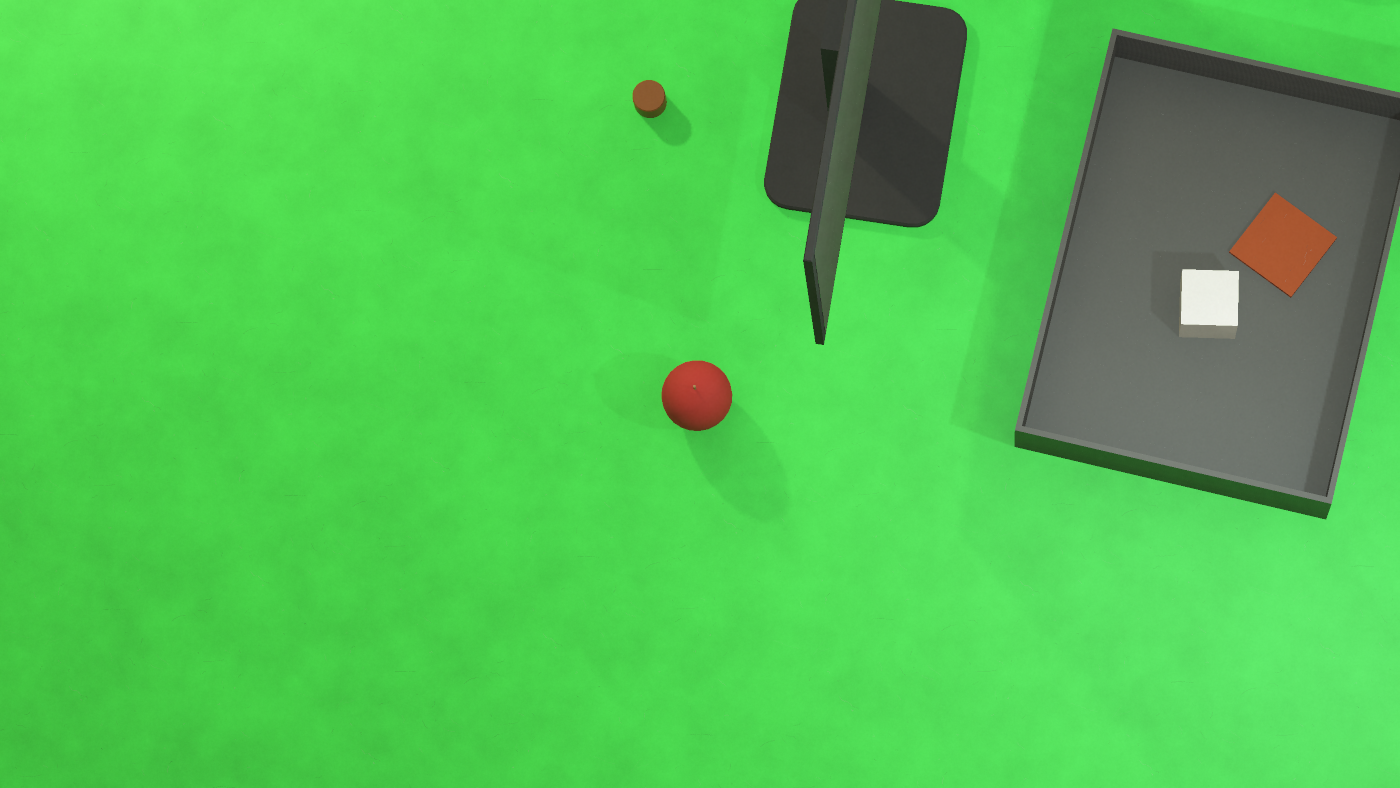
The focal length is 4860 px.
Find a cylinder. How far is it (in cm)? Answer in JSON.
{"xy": [649, 98], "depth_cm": 466.0}
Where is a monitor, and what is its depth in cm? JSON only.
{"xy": [866, 123], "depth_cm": 465.7}
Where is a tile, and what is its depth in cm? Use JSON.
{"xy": [1283, 245], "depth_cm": 461.0}
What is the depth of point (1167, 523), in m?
4.57
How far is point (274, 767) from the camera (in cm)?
456.4
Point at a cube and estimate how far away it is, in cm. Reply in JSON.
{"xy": [1208, 304], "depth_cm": 455.2}
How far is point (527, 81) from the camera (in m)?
4.70
